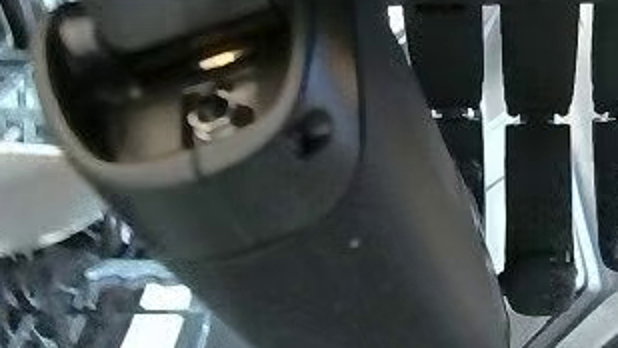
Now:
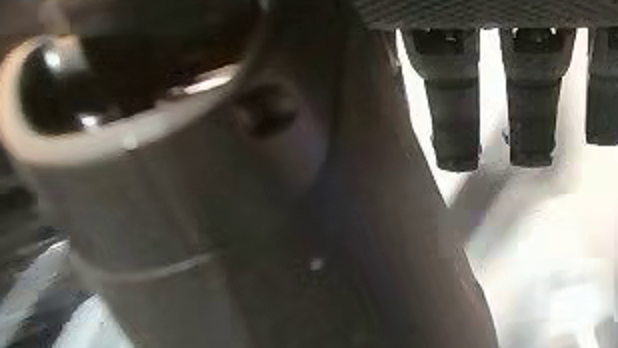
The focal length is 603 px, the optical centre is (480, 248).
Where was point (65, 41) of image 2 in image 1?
on the gripper
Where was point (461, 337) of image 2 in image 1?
on the gripper
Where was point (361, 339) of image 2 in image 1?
on the gripper
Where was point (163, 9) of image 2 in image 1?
on the gripper
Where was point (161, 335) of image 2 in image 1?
on the gripper
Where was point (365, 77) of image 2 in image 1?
on the gripper
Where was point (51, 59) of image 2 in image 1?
on the gripper
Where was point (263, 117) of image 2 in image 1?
on the gripper
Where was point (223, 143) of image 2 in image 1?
on the gripper
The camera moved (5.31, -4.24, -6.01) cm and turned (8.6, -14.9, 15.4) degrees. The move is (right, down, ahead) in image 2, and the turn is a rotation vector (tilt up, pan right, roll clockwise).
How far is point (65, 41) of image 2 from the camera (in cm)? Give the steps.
In image 1: it moves with the camera, so can't triangulate
Depth by eye ≈ 5.0 cm
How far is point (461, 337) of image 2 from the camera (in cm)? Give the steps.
In image 1: it moves with the camera, so can't triangulate
Depth by eye ≈ 7.5 cm
